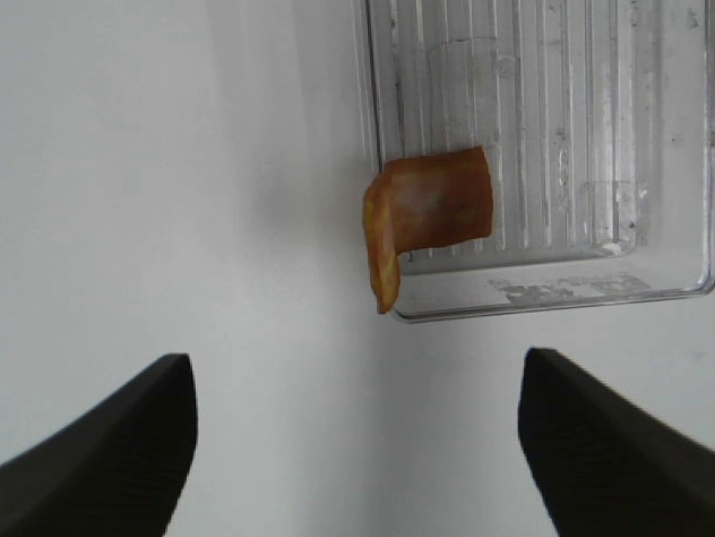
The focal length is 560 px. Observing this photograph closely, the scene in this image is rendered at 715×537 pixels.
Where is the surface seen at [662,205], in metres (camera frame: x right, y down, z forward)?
(0.146, -0.030, 0.269)

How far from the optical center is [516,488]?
0.294 m

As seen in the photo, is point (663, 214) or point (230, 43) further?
point (663, 214)

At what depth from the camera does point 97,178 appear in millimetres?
253

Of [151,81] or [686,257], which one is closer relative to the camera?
[151,81]

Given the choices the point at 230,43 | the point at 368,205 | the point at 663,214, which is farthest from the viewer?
the point at 663,214

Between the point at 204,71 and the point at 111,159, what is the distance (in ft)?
0.188

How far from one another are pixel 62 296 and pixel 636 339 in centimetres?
27.7

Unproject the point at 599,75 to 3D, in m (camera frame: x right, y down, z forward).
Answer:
(0.111, -0.089, 0.255)

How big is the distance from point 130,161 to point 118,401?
0.182 meters

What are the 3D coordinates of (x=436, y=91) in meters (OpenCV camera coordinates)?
(0.036, -0.081, 0.253)

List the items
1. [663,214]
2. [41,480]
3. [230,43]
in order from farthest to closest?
1. [663,214]
2. [230,43]
3. [41,480]

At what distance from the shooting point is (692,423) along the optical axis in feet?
0.959

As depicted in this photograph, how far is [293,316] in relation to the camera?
0.886 ft

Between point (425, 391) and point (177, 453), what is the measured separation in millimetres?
186

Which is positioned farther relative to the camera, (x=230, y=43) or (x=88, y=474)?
(x=230, y=43)

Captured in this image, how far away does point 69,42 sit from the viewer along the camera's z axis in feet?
0.789

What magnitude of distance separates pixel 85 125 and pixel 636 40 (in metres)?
0.251

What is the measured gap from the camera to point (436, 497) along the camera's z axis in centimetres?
29.2

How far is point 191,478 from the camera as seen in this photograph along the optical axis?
28.3cm

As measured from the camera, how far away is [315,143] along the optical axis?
25.5 centimetres

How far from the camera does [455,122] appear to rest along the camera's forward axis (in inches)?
10.09

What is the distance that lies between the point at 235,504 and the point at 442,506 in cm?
10.5
